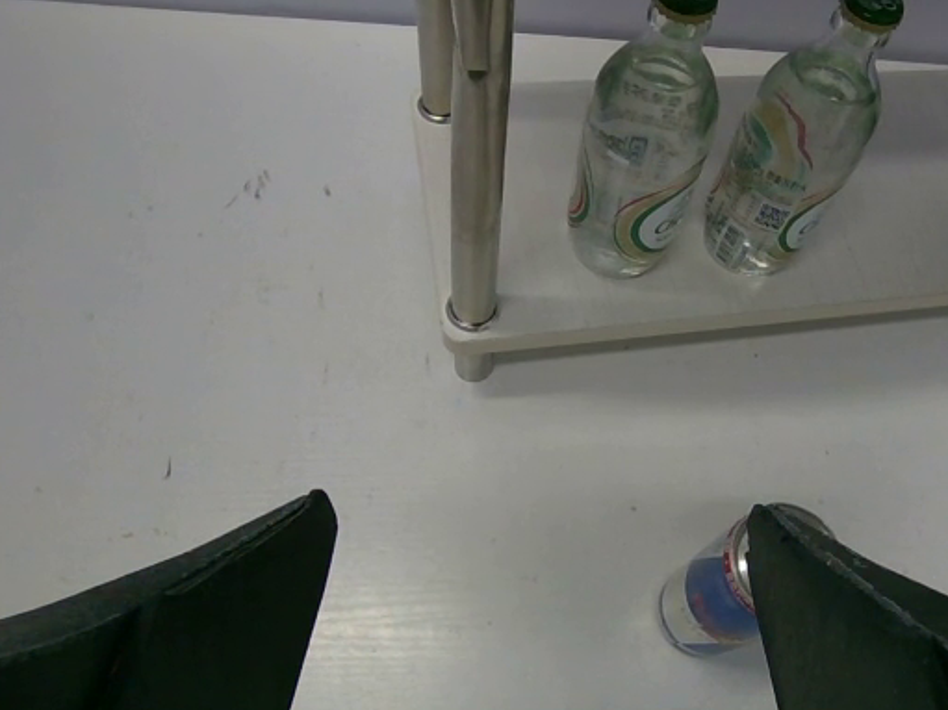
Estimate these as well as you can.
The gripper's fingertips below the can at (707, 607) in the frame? no
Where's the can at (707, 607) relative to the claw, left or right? right
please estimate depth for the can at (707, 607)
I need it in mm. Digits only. 343
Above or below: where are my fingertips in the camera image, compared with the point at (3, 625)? above
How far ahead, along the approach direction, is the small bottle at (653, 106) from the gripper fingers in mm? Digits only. 247
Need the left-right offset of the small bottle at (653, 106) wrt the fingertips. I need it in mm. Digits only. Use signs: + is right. +43
